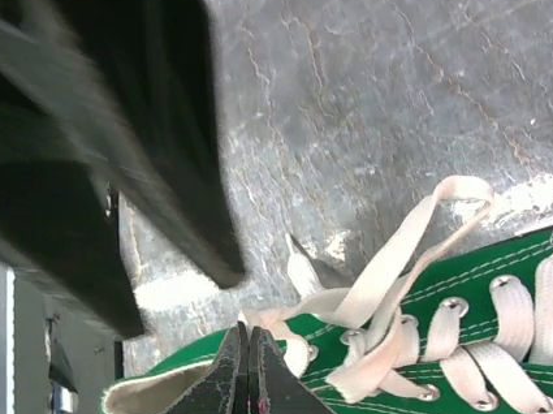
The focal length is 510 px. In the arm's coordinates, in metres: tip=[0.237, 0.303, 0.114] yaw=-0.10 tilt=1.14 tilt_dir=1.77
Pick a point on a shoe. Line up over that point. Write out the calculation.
Shoe: at (541, 331)
Where the gripper would land: (303, 347)
Offset right in the image ≈ 0.072 m
Offset up in the image ≈ 0.003 m
Image right, in the arm's axes = (cos(yaw), sin(yaw)) = (cos(-0.10), sin(-0.10)) = (0.995, -0.100)
Image up, in the arm's axes = (-sin(yaw), cos(yaw)) = (0.100, 0.995)
Move = offset right × image right + offset up × image up = 0.072 × (0.995, -0.100) + 0.003 × (0.100, 0.995) = (0.072, -0.004) m
Target = tip + move = (0.237, 0.303) + (0.072, -0.004) = (0.309, 0.299) m
Distance to move = √(0.072² + (-0.004)²) = 0.072 m
Already lined up (within 0.02 m)? 0.072 ≥ 0.02, so no
